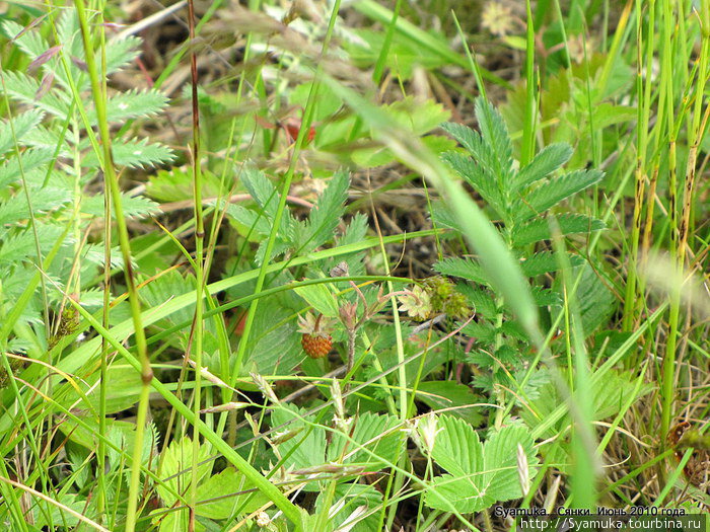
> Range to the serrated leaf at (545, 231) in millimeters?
335
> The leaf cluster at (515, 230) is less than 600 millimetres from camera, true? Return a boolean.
true
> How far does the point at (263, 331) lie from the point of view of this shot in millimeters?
375
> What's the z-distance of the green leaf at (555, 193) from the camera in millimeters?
340
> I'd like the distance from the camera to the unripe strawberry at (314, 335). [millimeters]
351
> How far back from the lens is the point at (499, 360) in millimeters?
348
